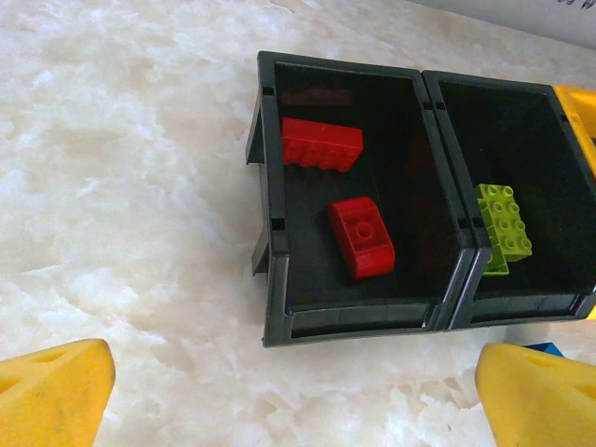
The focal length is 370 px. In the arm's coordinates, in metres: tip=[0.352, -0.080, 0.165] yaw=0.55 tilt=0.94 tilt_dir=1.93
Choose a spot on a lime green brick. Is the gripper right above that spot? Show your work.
Lime green brick: pixel (503, 229)
Spot straight below the gripper: (229, 387)
Gap right in the image ≈ 0.204 m
Gap up in the image ≈ 0.118 m
Image right, in the arm's axes = (cos(yaw), sin(yaw)) = (cos(0.55), sin(0.55)) = (0.853, 0.523)
Image up, in the arm's axes = (-sin(yaw), cos(yaw)) = (-0.523, 0.853)
Move = gap right × image right + gap up × image up = 0.204 × (0.853, 0.523) + 0.118 × (-0.523, 0.853) = (0.112, 0.207) m
Target = tip + move = (0.352, -0.080) + (0.112, 0.207) = (0.464, 0.127) m
Length of the move = √(0.112² + 0.207²) = 0.235 m
Lined up (within 0.02 m)? 0.235 ≥ 0.02, so no
